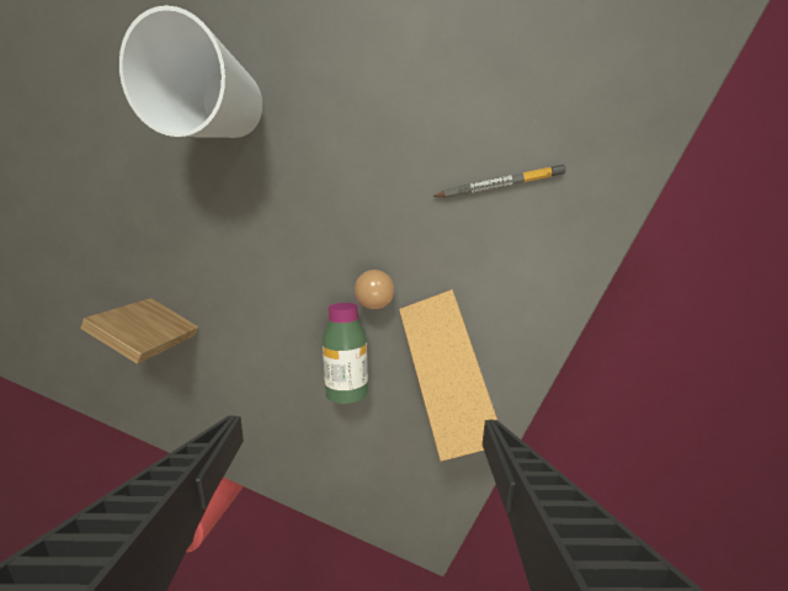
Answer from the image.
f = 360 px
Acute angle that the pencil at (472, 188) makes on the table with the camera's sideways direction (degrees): 11
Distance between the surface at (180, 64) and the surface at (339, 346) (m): 0.295
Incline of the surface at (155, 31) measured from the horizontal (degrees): 80
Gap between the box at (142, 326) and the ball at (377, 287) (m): 0.206
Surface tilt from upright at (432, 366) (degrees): 57
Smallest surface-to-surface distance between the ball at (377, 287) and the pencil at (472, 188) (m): 0.088
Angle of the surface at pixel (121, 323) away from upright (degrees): 0
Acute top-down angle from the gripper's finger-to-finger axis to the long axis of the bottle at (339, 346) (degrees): 88
